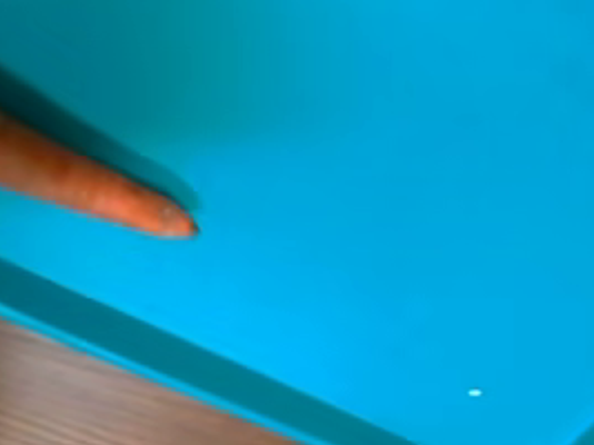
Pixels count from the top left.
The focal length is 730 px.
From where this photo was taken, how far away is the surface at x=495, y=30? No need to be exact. ~27 centimetres.
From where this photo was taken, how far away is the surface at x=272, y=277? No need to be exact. ~30 centimetres.
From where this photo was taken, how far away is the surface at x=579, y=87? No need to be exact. ~29 centimetres.
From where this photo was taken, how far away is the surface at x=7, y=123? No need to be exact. ~23 centimetres.
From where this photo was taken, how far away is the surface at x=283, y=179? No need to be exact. ~28 centimetres.
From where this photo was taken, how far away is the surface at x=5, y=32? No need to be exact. ~23 centimetres.
